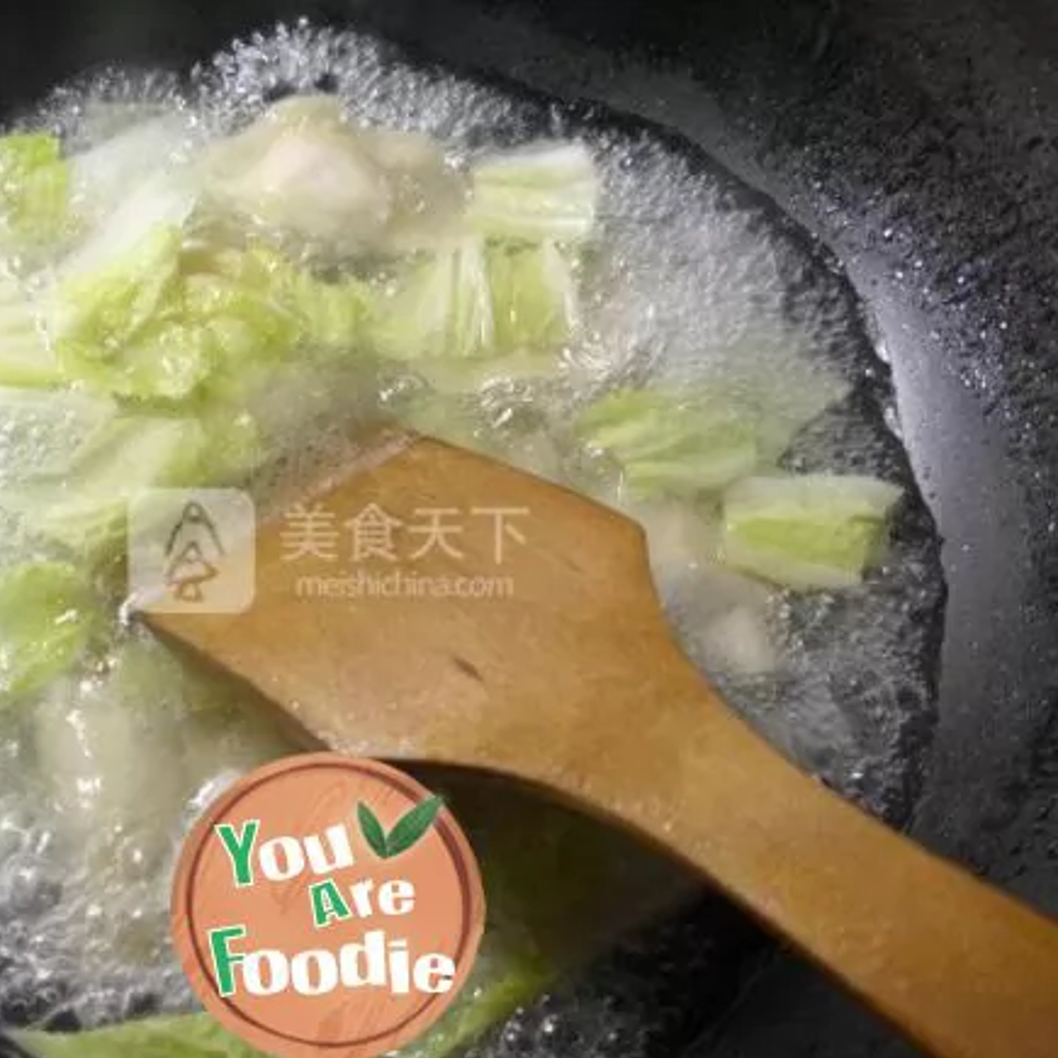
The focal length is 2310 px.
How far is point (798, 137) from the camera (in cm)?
56.0
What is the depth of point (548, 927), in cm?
47.1
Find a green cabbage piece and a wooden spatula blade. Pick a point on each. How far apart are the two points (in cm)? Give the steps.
Green cabbage piece: pixel (195, 317), depth ~ 50.5 cm
Wooden spatula blade: pixel (448, 614), depth ~ 45.4 cm
Offset in the image plane ~ 8.2 cm
Depth offset = 50.5 - 45.4 = 5.1 cm
Total distance = sqrt(offset in the image plane**2 + depth offset**2) = sqrt(8.2**2 + 5.1**2) = 9.7 cm
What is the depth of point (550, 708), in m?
0.442
